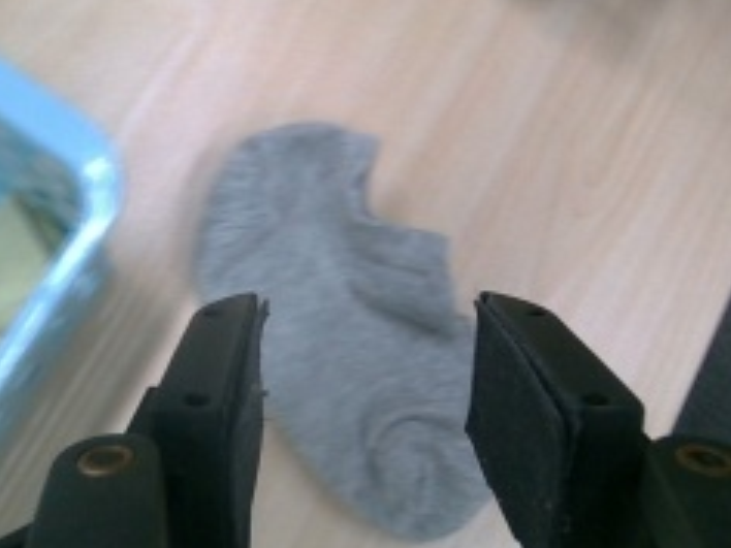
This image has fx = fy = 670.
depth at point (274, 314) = 218 millimetres
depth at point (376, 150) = 235 millimetres
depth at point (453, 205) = 253 millimetres
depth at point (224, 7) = 242 millimetres
